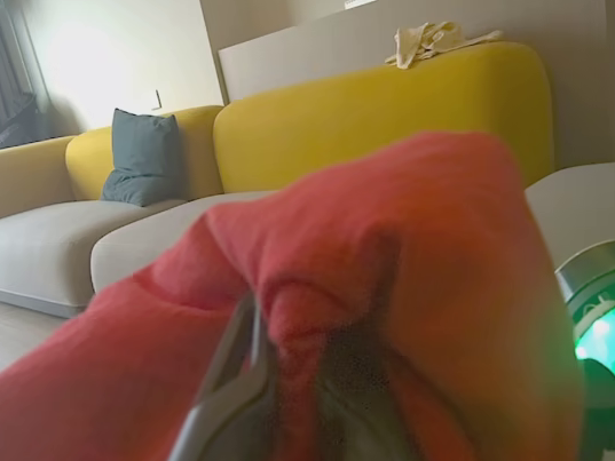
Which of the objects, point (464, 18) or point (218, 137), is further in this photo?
point (218, 137)

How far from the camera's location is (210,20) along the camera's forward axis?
2.257 metres

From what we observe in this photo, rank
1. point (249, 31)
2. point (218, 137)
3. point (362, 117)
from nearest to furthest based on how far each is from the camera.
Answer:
1. point (362, 117)
2. point (218, 137)
3. point (249, 31)

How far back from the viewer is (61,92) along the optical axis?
309.5cm

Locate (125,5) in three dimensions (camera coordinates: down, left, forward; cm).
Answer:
(-100.6, 81.1, 251.5)

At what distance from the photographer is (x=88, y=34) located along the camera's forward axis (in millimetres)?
2755

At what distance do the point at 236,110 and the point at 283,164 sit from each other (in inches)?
9.81

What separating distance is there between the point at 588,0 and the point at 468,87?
0.373 meters

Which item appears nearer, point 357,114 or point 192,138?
point 357,114

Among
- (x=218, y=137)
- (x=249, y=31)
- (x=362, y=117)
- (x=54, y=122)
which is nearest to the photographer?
(x=362, y=117)

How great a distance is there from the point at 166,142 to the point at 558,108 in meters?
1.203

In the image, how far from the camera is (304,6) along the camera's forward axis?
7.245ft

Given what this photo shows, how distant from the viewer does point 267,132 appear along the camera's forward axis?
174.5 cm

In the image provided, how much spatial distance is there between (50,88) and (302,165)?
2.123 meters

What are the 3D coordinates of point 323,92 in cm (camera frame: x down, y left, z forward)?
(-38.3, -4.3, 156.4)

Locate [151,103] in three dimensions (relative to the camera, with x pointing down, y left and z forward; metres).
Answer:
(-0.591, 0.724, 2.630)

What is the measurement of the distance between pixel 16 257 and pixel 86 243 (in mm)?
423

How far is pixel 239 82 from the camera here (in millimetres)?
2187

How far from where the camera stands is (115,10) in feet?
8.425

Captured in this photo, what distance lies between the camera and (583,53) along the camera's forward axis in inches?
53.91

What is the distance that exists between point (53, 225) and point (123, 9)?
116.3cm

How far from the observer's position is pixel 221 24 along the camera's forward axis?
7.508 ft
